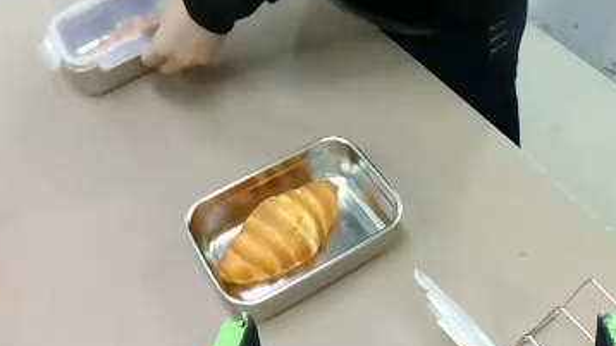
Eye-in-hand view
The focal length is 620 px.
Q1. Please estimate the real-world length of the croissant @ <284, 234>, taking its longest visible dimension. Tell me briefly.
A1. Maybe 11.8 centimeters.

Q2. Can you estimate how wide the croissant @ <284, 234> actually is? Tell me briefly.
A2. I'd say 7.1 centimeters.

Q3. Ignore everything else; how wide is the container @ <363, 233>? Tell me briefly.
A3. 12.7 centimeters wide.

Q4. In the real world, how long is the container @ <363, 233>? Tell me briefly.
A4. About 19.5 centimeters.

